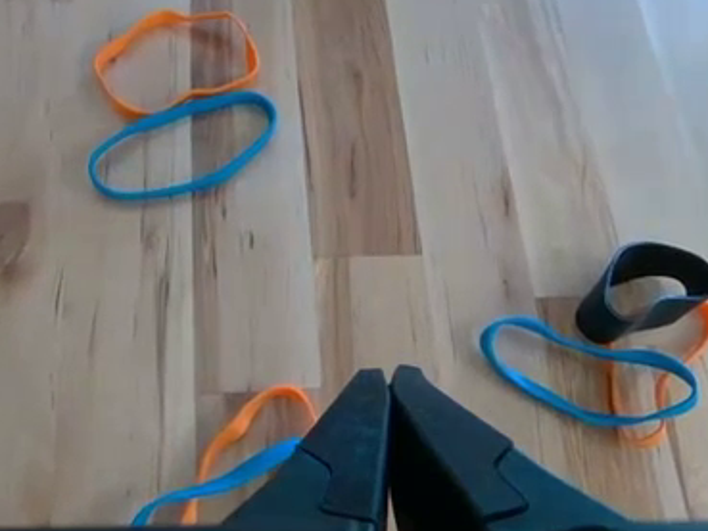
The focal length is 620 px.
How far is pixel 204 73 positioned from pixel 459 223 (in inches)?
4.75

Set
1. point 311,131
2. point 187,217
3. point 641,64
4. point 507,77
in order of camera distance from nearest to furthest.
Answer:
point 187,217
point 311,131
point 507,77
point 641,64

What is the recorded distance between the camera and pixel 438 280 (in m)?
0.24

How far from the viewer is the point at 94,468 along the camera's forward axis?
0.19 metres

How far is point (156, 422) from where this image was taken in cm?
20.1

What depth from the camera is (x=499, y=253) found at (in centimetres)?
25.2

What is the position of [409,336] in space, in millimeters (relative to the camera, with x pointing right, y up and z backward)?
(20, -26, -231)

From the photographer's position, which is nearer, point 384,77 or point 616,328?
point 616,328

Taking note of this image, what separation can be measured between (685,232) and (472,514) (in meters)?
0.26

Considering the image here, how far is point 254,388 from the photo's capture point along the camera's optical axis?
0.21m

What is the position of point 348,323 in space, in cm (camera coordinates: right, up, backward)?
(-0.2, -2.1, -22.8)

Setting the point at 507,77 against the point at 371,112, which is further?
the point at 507,77

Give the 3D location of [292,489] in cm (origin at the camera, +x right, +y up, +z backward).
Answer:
(-0.6, -2.3, -6.2)

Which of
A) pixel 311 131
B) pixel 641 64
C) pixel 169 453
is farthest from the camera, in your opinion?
pixel 641 64

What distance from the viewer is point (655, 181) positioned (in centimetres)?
28.2

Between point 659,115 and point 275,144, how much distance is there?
0.18m

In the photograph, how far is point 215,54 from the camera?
260mm

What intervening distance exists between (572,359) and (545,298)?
0.03 metres

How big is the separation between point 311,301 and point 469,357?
62 mm

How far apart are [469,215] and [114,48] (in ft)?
0.52

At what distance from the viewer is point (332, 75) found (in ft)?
0.88

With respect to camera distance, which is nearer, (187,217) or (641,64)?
(187,217)

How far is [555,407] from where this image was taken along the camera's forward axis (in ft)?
0.76
